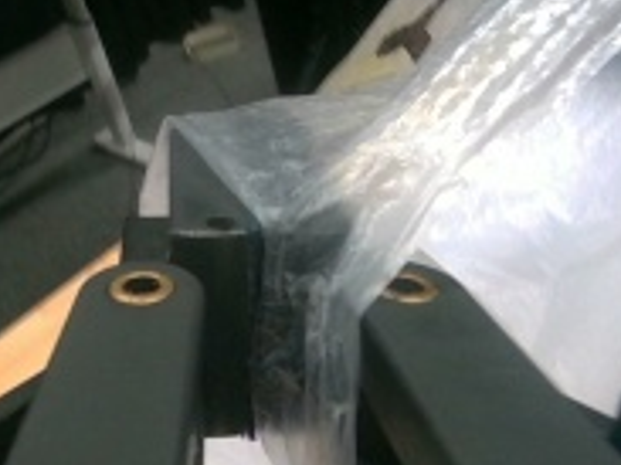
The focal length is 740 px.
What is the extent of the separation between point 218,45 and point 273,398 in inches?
91.35

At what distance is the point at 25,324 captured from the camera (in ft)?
1.655

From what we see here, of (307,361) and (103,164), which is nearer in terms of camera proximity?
(307,361)

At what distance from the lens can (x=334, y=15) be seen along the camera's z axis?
1593 millimetres

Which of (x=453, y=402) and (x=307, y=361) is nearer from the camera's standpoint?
(x=453, y=402)

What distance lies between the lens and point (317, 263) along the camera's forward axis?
8.9 centimetres

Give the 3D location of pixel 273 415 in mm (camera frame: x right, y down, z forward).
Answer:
(-5, 23, 94)

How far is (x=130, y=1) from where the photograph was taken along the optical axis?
2190 millimetres

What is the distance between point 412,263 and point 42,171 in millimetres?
1965

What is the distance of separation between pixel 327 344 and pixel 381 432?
1.1 cm

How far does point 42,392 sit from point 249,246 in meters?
0.034

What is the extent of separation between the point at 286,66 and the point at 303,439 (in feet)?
5.333

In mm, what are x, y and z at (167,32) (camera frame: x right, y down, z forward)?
(-463, -647, 2332)

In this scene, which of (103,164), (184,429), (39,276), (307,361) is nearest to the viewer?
(184,429)

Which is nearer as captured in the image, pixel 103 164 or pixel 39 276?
pixel 39 276

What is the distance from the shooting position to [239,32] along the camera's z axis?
7.739ft

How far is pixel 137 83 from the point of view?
2.193 meters

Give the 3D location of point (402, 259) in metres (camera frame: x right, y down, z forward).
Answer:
(0.010, 0.003, 0.087)

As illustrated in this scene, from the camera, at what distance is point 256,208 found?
0.094 metres

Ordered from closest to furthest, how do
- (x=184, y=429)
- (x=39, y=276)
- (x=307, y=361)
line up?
(x=184, y=429) → (x=307, y=361) → (x=39, y=276)

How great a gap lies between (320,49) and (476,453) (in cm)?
163.3

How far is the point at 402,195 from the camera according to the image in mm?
93

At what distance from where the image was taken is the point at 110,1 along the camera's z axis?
211.8 cm
